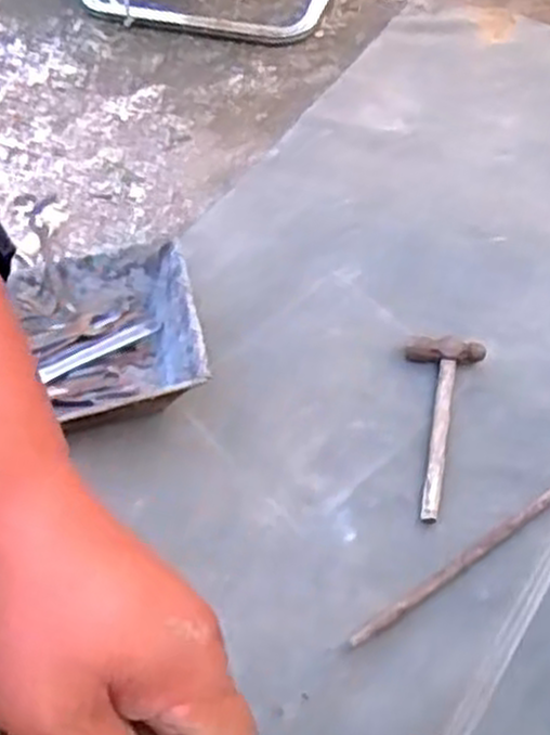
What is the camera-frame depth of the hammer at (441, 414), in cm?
131.4
